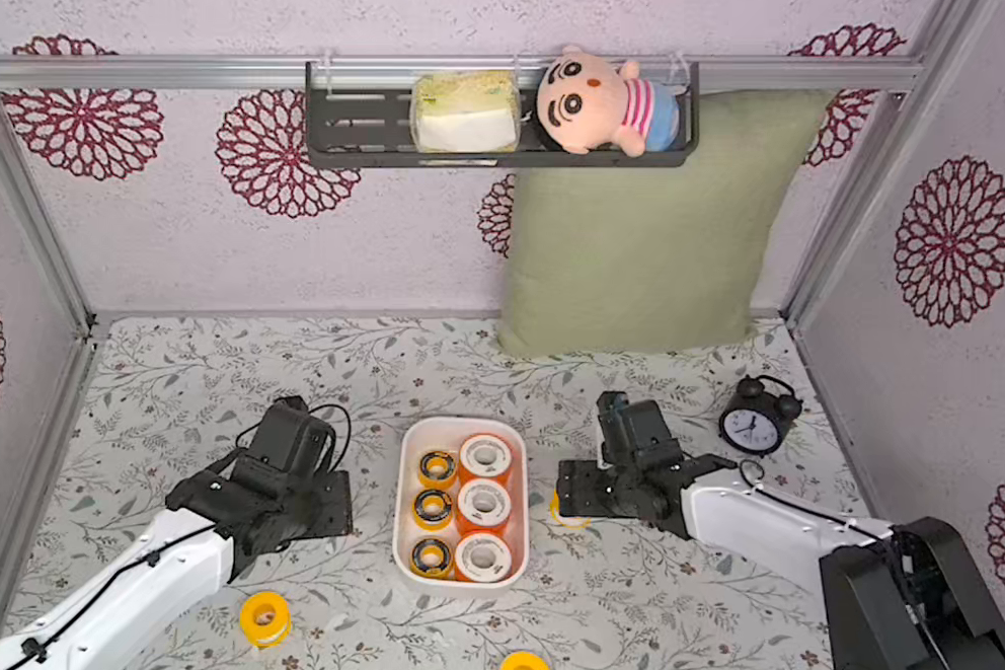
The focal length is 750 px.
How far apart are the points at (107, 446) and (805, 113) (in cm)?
104.4
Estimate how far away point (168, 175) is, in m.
1.083
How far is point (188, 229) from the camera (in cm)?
115.7
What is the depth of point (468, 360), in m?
1.183
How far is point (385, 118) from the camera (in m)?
0.950
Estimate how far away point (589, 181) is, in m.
0.953
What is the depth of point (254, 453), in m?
0.658
